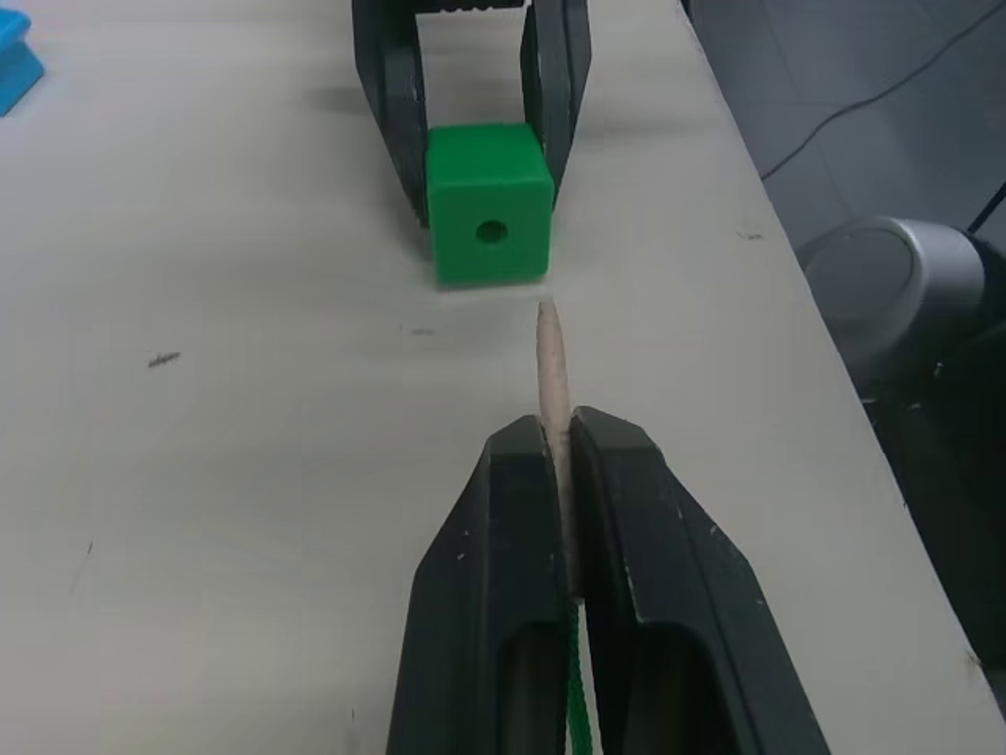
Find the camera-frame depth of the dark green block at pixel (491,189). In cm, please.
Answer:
14.0 centimetres.
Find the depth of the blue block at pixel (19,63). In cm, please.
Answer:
20.2 centimetres.
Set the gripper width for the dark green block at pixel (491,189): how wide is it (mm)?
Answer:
29 millimetres.
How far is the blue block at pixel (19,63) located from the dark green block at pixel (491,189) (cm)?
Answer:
18.0 centimetres.
